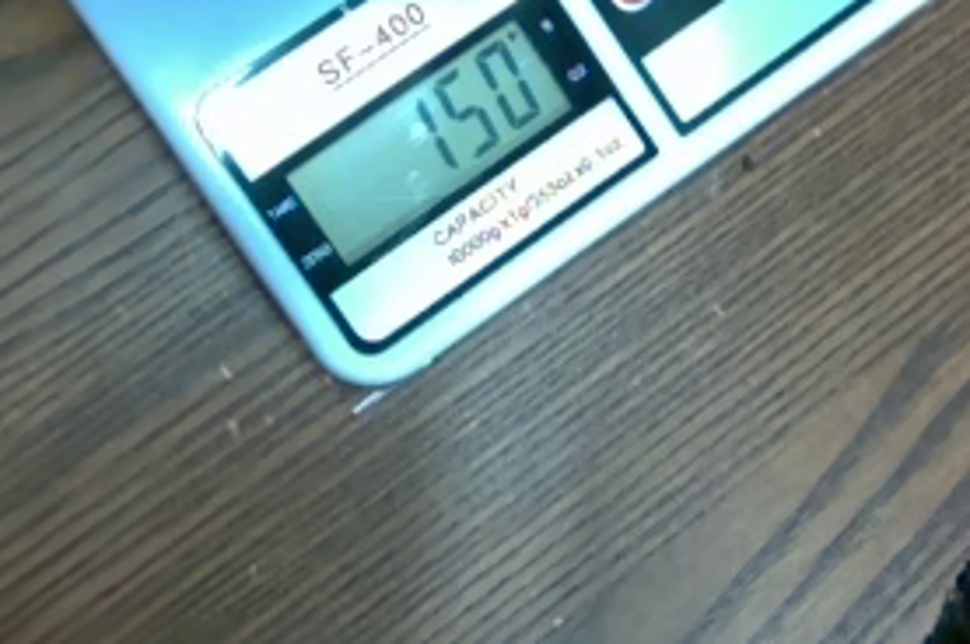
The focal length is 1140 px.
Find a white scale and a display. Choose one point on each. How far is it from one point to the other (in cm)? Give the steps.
White scale: at (453, 12), depth ≈ 20.9 cm
Display: at (460, 120), depth ≈ 21.0 cm
Offset in the image plane ≈ 2.0 cm
Depth offset = 21.0 − 20.9 = 0.1 cm
Straight-line distance = √(offset in the image plane² + depth offset²) = √(2.0² + 0.1²) = 2.0 cm
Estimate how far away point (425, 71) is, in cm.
20.9
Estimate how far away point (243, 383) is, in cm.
21.9
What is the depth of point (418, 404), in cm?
22.2
